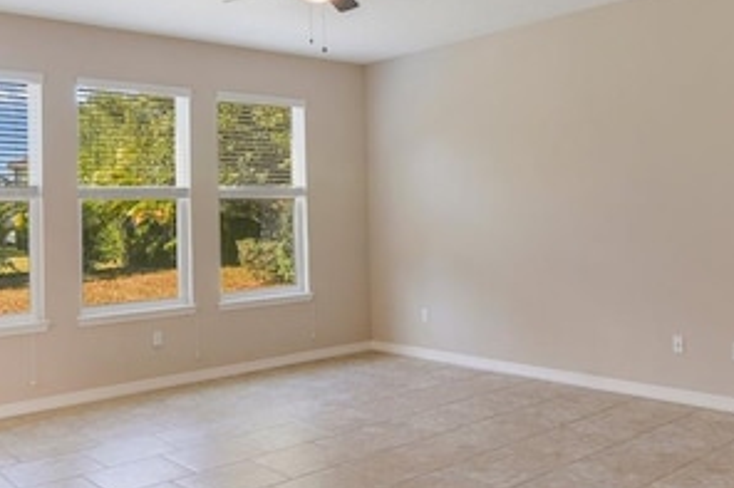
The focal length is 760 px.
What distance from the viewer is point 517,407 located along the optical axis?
5172 mm

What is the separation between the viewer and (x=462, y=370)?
20.9 ft

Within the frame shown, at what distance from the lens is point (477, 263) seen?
21.1 feet

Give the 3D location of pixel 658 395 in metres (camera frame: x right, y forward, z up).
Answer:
(1.99, 5.24, -1.02)

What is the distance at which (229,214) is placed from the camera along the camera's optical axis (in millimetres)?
6590

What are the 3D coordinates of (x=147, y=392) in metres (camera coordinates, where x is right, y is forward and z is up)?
(-1.65, 5.96, -1.10)

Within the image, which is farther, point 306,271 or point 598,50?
point 306,271

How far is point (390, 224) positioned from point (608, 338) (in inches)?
96.3

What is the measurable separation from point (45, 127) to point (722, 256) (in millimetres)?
4738

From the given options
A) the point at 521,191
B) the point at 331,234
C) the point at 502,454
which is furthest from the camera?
the point at 331,234

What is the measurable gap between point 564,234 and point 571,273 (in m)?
0.30

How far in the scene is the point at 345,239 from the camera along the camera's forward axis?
730cm

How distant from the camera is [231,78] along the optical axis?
6.46m

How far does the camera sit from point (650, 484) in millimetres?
3740

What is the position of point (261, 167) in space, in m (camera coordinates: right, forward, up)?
(-0.93, 6.81, 0.70)

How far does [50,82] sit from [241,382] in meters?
2.69

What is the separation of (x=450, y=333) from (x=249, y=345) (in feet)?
5.67

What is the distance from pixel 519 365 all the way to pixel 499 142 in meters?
1.80

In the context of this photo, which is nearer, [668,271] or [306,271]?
[668,271]

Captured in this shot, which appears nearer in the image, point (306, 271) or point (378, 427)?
point (378, 427)

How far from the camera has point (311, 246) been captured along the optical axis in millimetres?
7053

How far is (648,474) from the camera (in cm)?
387

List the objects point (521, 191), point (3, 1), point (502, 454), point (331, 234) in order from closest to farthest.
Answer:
point (502, 454) < point (3, 1) < point (521, 191) < point (331, 234)
